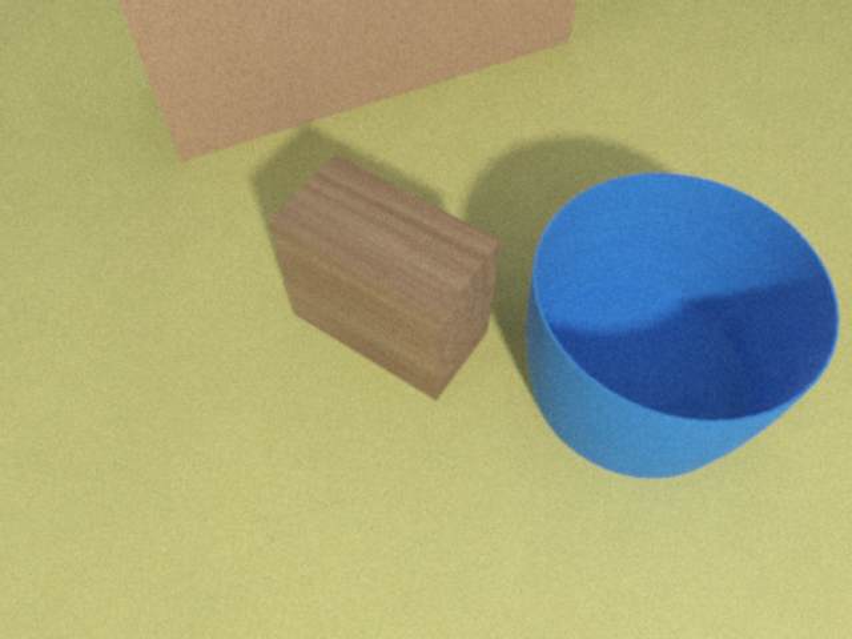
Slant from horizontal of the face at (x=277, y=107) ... 90°
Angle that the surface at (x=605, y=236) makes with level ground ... 84°
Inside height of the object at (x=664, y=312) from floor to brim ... 74 mm
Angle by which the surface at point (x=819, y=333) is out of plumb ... 2°
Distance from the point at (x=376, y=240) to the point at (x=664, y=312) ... 158 mm
